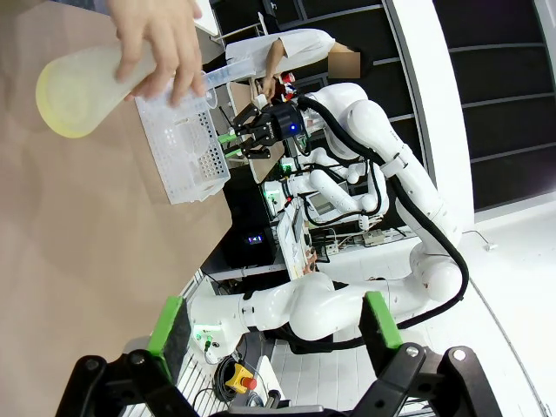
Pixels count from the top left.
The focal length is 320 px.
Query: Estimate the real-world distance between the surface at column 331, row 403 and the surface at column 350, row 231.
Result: 2.65 meters
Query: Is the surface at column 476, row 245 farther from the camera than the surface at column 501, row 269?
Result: Yes
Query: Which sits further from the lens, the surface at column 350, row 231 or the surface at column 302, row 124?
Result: The surface at column 350, row 231
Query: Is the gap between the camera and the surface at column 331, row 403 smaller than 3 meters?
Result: Yes
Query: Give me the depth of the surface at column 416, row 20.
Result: 3.51 meters
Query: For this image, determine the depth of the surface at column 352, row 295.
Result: 0.73 meters
